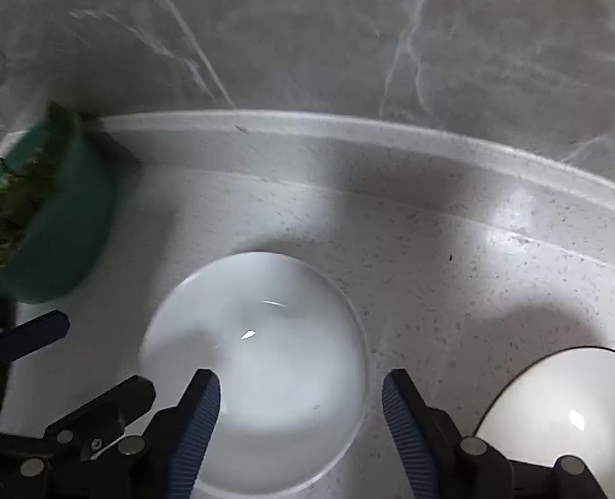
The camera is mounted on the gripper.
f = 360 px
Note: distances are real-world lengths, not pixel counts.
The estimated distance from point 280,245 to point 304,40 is 0.134 metres.
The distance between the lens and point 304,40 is 0.187 metres.
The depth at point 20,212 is 0.228 metres.
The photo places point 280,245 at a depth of 0.236 metres.
